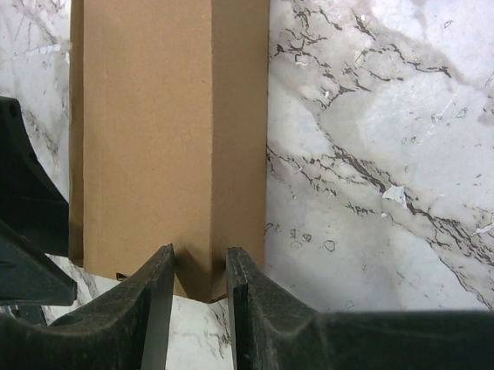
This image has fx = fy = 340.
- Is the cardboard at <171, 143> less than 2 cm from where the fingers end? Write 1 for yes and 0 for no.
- 0
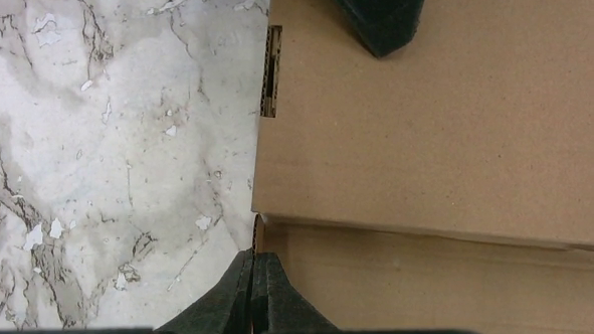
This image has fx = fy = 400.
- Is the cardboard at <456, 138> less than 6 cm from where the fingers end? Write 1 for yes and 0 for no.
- 0
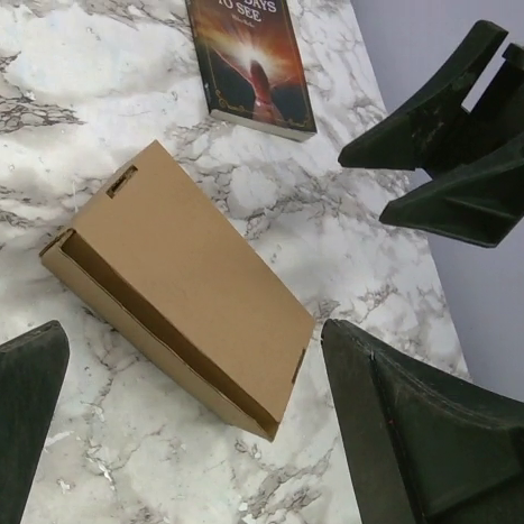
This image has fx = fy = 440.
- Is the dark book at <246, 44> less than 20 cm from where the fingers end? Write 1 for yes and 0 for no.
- 0
